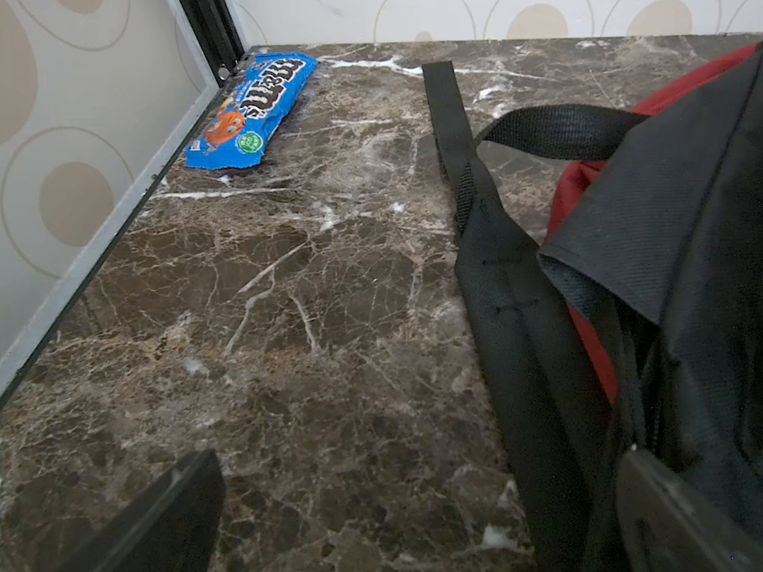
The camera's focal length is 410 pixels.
Q1. Camera distance of the black bag @ (702, 255)?
1. 14.0 cm
2. 54.4 cm
3. 27.6 cm
A1. 1.

Q2. Camera distance of the blue candy packet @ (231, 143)?
1. 28.1 cm
2. 17.0 cm
A2. 1.

Q3. Should the TCP slide left or right to align with the black bag @ (702, 255)?
1. right
2. left
A3. 1.

